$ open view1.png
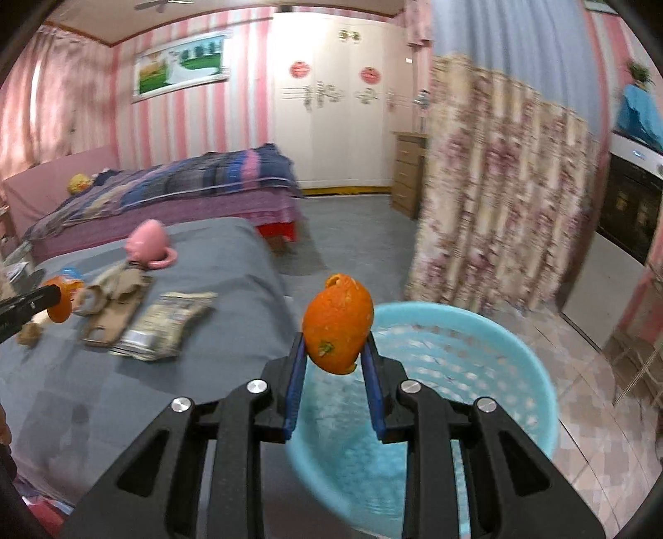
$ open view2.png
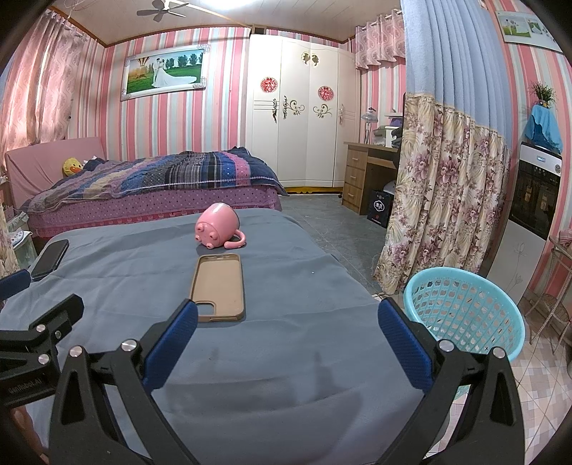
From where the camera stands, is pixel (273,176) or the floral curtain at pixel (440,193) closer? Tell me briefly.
Going with the floral curtain at pixel (440,193).

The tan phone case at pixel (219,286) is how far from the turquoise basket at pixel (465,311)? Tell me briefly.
Roughly 488 millimetres in a straight line.

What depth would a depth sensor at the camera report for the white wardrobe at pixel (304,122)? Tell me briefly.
Its depth is about 2529 millimetres.

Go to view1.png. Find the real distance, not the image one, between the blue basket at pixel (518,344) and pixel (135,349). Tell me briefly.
I'd say 406 millimetres.

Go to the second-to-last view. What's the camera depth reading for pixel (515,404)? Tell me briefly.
It's about 197 millimetres away.

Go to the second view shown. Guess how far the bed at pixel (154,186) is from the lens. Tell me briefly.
Roughly 1104 millimetres from the viewpoint.

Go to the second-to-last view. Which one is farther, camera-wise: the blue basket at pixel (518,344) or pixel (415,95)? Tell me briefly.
Pixel (415,95) sits farther back.

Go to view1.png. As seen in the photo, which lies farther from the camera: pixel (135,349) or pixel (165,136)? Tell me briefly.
That's pixel (165,136).

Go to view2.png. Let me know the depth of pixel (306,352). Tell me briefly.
Somewhere near 215 millimetres.

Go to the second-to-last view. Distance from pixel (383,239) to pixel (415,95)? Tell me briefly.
Estimated: 1974 millimetres.

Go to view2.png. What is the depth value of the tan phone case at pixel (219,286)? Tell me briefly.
It's roughly 307 millimetres from the lens.

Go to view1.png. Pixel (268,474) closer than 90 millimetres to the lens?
Nope

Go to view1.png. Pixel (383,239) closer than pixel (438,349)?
Nope

